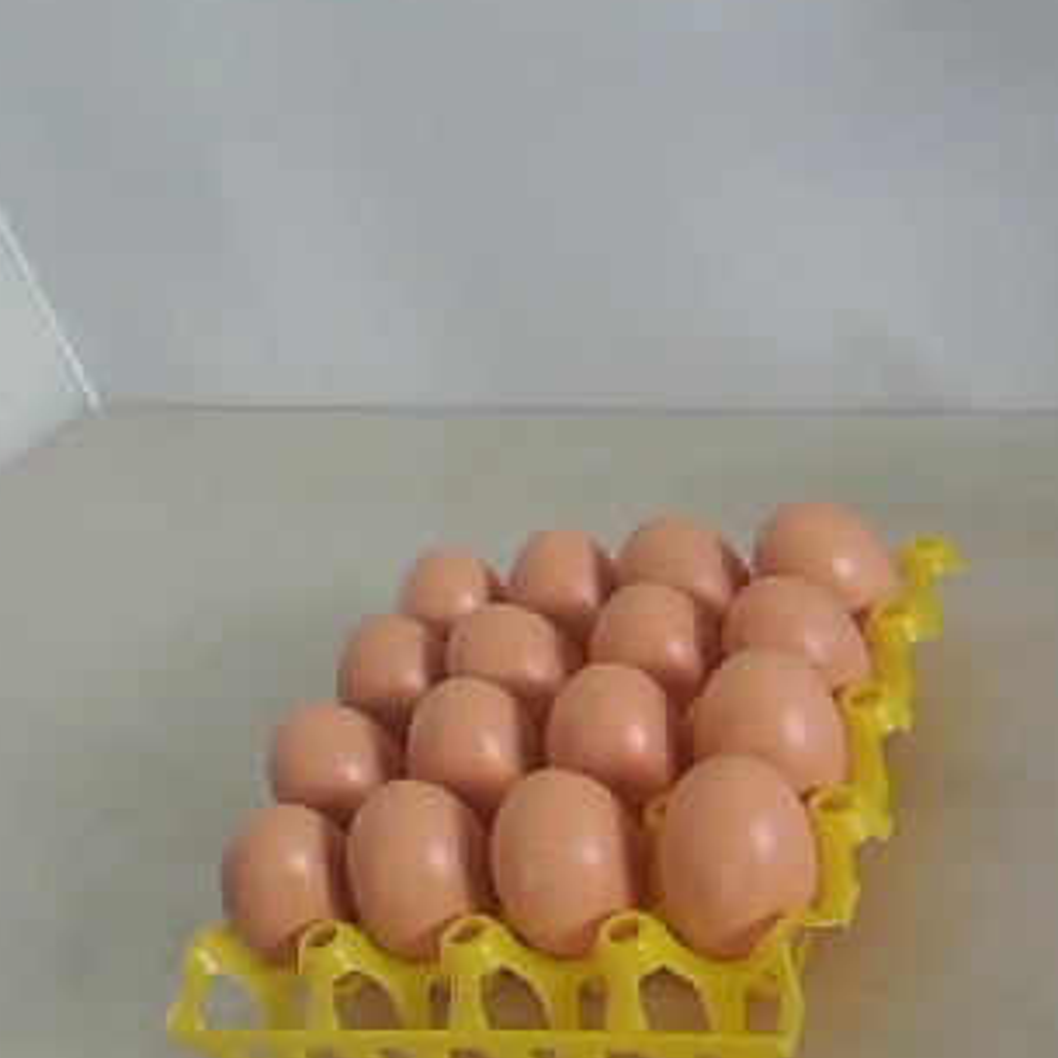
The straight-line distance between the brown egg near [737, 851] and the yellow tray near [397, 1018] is 4.6in.
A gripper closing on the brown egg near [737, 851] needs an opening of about 1.7in.
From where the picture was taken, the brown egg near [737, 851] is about 17.7in away.
